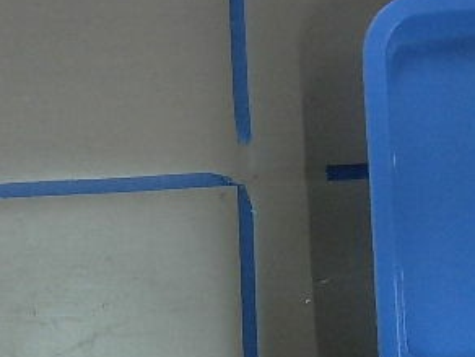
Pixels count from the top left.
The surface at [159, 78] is 0.0 centimetres above the table.
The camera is 52.1 centimetres above the table.
